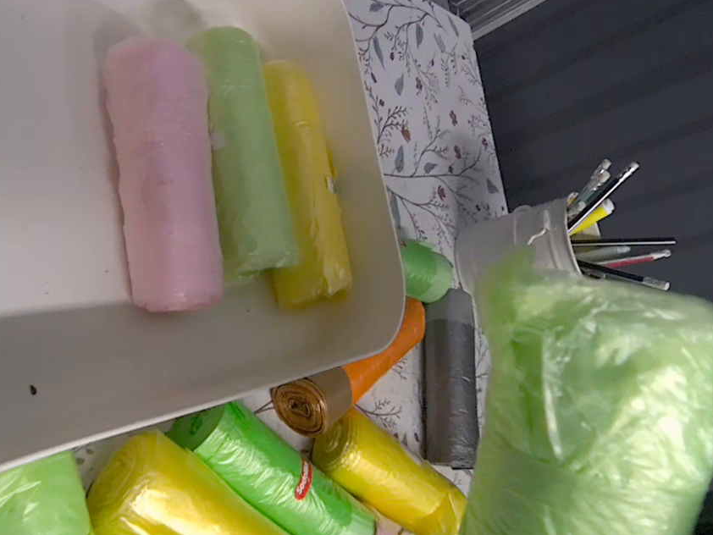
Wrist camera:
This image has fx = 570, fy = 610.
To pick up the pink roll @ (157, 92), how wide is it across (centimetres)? 4.9 cm
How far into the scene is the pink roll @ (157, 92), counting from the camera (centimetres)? 29.8 cm
